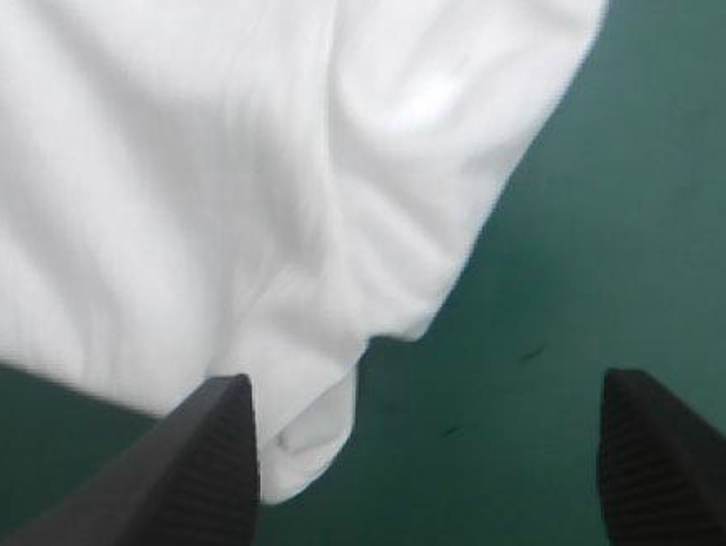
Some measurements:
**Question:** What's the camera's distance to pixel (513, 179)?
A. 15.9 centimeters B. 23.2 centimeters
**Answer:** B.

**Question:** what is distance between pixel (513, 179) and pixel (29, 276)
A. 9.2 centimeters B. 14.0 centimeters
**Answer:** B.

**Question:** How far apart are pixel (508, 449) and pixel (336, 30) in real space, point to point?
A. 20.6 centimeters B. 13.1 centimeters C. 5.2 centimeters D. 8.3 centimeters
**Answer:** B.

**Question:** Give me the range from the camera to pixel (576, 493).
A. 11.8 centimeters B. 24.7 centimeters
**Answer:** B.

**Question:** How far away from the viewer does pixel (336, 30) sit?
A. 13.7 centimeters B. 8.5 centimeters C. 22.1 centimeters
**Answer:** C.

